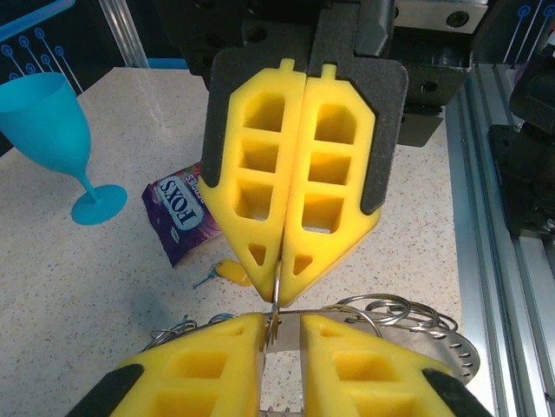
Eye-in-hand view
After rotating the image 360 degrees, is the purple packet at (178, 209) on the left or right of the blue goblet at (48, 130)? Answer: Right
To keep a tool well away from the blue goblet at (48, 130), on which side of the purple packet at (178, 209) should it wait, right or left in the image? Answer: Right
